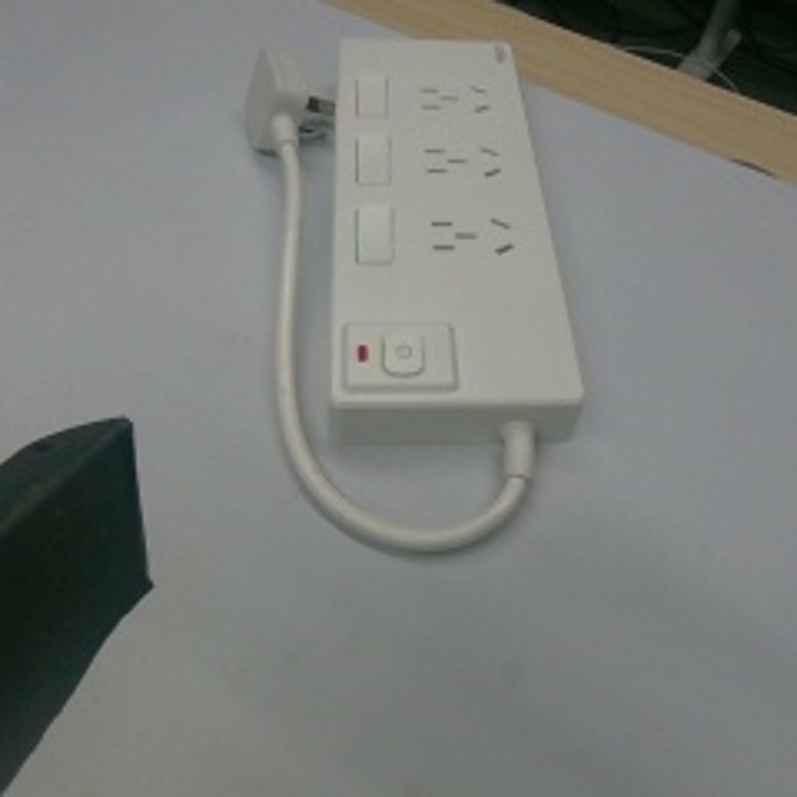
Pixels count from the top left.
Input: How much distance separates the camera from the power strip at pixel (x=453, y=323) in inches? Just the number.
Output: 10.0
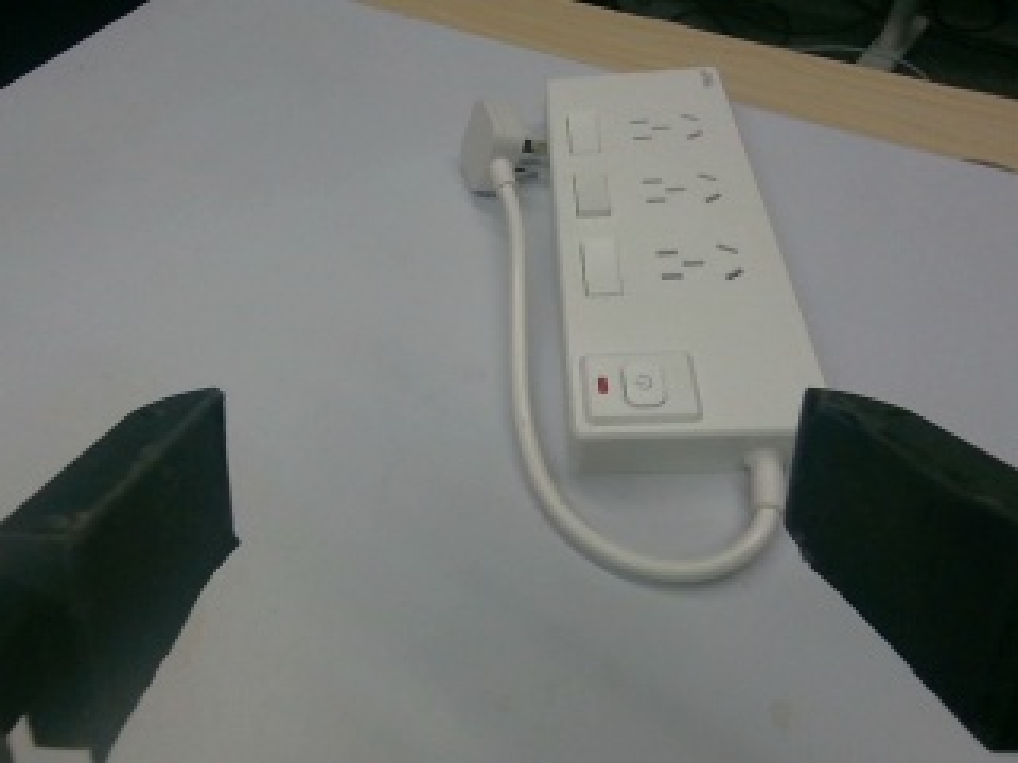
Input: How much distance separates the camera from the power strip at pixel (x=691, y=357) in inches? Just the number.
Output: 9.5
